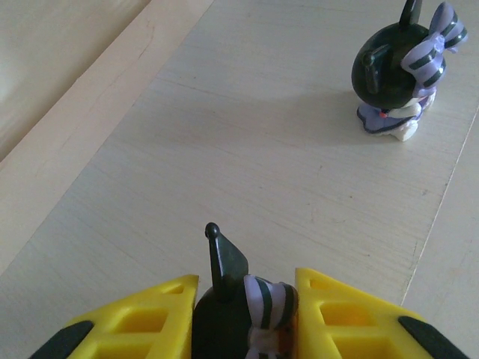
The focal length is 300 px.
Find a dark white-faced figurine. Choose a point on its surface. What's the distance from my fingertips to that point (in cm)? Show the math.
Where the fingertips would meet: at (244, 288), depth ≈ 9.4 cm
Dark white-faced figurine: at (400, 63), depth ≈ 10.4 cm
Forward = object depth − fingertip depth = 10.4 − 9.4 = 1.0 cm
Right of the fingertips ≈ 5.6 cm
Down from the fingertips ≈ -7.6 cm
Straight-line distance = √(forward² + right² + down²) = √(1.0² + 5.6² + (-7.6)²) = 9.5 cm
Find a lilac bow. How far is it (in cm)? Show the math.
Location: (272, 302)
Edges: (251, 317), (293, 317)
Size in pixels = 293 − 251 = 42 px
True size ≈ 1.1 cm
Depth = focal length × true size / size in pixels = 300 × 1.1 / 42 = 7.9 cm
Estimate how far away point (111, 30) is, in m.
0.392
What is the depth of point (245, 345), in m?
0.072
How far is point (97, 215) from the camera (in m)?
0.178
